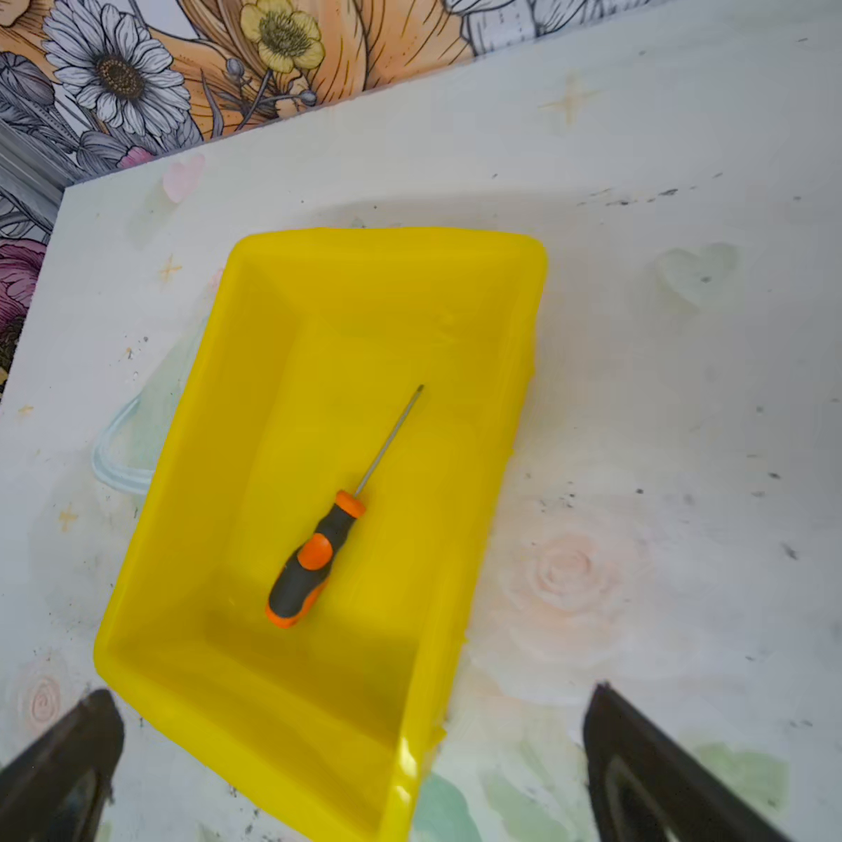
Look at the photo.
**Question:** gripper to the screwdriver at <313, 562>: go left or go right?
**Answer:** Left

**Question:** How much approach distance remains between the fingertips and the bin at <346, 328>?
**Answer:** 24.2 cm

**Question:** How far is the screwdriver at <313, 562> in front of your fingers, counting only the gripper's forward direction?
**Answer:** 14.2 cm

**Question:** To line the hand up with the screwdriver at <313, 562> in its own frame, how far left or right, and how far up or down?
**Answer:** Left by 1.9 cm / down by 8.5 cm

